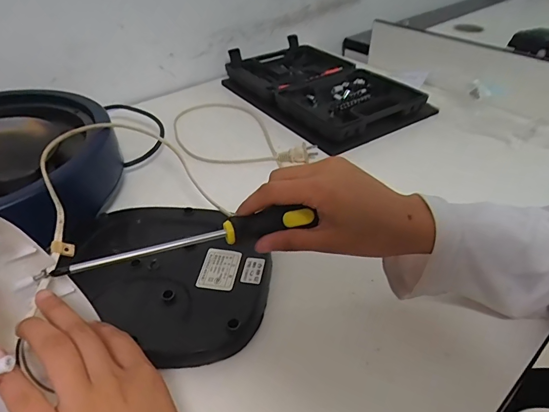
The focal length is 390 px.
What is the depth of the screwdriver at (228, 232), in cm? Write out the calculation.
Edge pixels: (55, 269), (316, 212)
True span parallel to the image plane ~ 19.8 cm
Span in the image = sqrt((316 - 55)**2 + (269 - 212)**2) = 267 px
Depth = focal length * true span / span in the image = 390 * 19.8 / 267 = 28.9 cm
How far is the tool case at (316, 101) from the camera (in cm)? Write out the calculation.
Edge pixels: (229, 49), (404, 126)
True span parallel to the image plane ~ 36.2 cm
Span in the image = sqrt((404 - 229)**2 + (126 - 49)**2) = 191 px
Depth = focal length * true span / span in the image = 390 * 36.2 / 191 = 73.9 cm
